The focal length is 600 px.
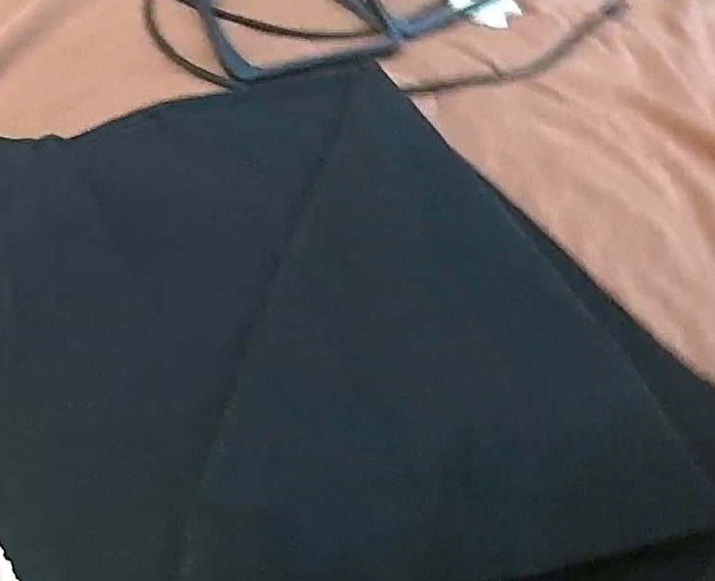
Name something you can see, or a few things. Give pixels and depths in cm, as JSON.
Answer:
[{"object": "fuzzy tan-orange blanket", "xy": [638, 92], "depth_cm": 27.5}]

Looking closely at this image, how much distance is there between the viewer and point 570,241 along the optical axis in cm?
20.9

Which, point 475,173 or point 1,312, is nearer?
point 1,312

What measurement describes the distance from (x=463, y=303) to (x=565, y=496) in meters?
0.07

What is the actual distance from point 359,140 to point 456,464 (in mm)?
132

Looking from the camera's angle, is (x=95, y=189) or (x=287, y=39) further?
(x=287, y=39)

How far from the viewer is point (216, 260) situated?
193 millimetres

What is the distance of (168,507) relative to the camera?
14.3 cm

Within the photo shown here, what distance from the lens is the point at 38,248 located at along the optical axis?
0.20 m

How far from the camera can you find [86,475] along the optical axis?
149mm

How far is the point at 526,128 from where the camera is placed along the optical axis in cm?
25.1

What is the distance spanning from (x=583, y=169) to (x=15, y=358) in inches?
8.82

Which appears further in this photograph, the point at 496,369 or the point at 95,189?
the point at 95,189

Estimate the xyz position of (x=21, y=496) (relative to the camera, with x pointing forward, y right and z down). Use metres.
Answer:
(0.144, -0.098, 0.053)

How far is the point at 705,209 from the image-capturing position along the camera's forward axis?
0.23 m

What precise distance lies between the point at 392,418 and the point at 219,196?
0.344 feet

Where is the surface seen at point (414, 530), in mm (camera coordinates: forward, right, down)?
(140, 14, 60)

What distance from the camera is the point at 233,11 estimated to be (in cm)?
29.0
